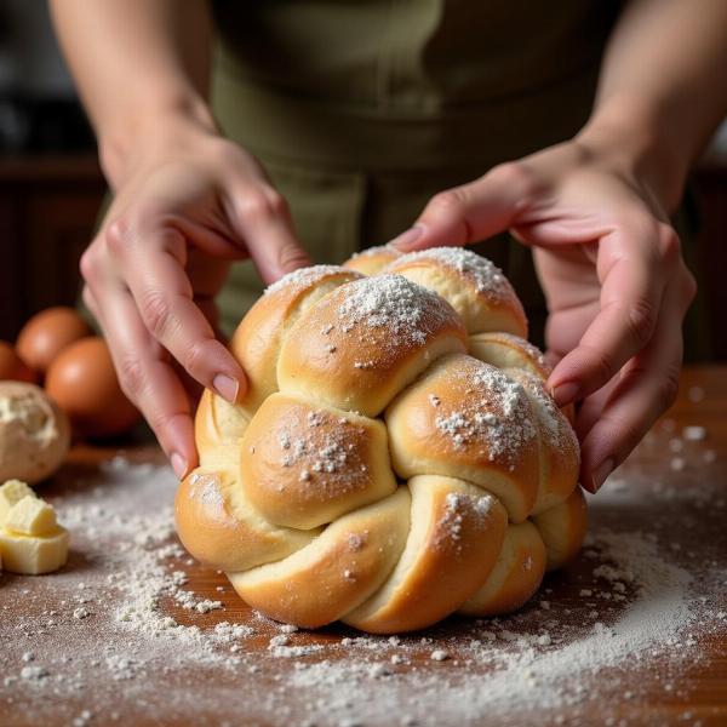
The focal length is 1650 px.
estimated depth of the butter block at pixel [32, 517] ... 76.6 cm
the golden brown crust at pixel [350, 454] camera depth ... 68.2 cm
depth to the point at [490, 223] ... 82.8 cm
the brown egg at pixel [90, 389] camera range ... 93.6 cm
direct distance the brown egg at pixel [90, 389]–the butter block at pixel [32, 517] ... 18.0 cm
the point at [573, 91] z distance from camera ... 103.7 cm
